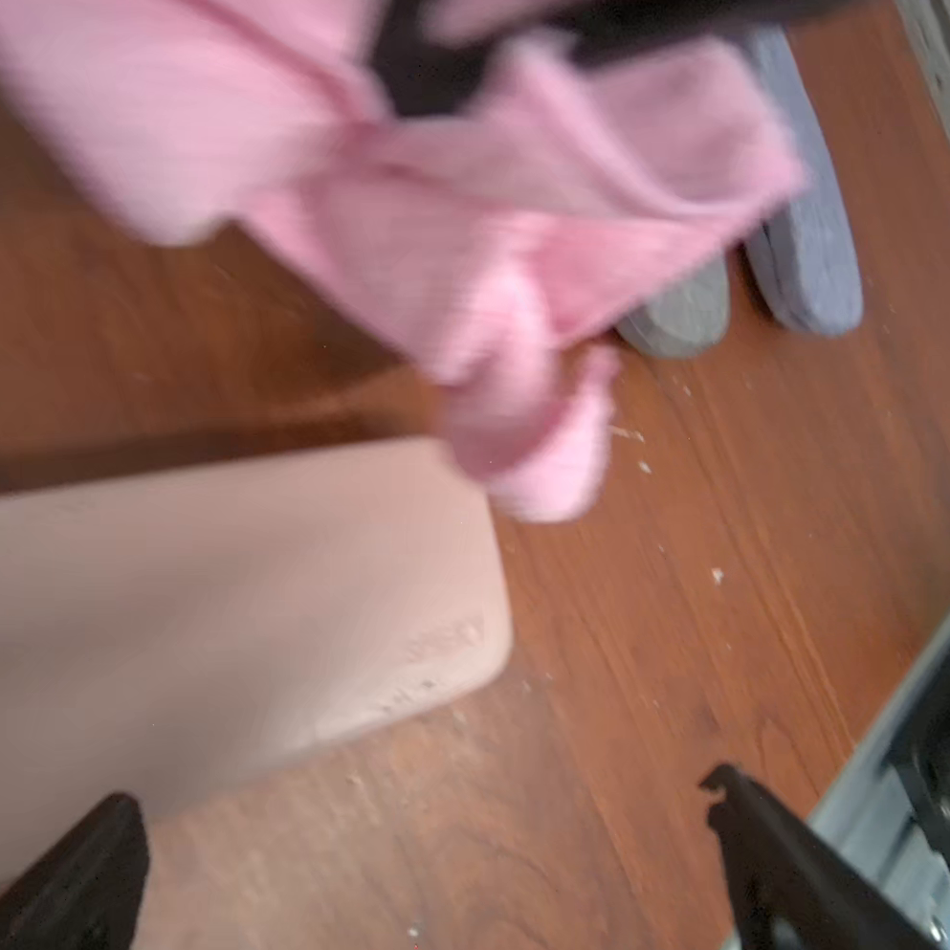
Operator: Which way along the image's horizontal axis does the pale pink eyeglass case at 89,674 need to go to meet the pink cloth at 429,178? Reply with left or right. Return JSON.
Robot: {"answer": "right"}
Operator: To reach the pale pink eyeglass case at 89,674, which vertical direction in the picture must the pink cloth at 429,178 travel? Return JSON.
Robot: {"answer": "down"}
